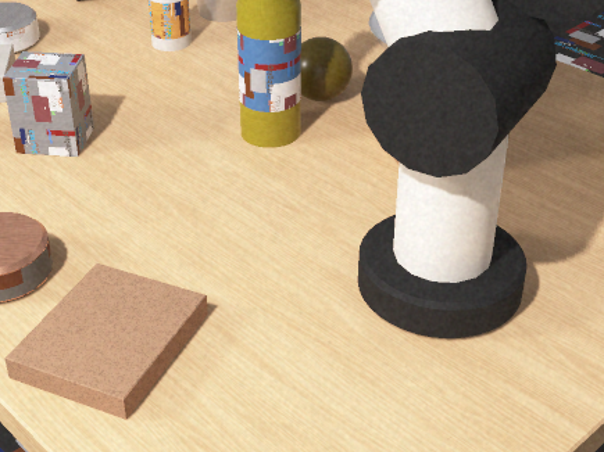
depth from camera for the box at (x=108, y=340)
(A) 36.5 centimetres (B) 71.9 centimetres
B
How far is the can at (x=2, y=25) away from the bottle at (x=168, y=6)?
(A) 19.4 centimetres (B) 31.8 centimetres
A
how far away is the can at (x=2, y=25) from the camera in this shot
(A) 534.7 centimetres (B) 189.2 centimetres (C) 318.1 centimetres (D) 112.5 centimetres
D
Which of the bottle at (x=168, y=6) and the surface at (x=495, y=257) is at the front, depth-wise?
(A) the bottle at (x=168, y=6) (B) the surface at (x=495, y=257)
B
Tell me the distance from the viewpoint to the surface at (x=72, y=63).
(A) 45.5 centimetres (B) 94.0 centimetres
B
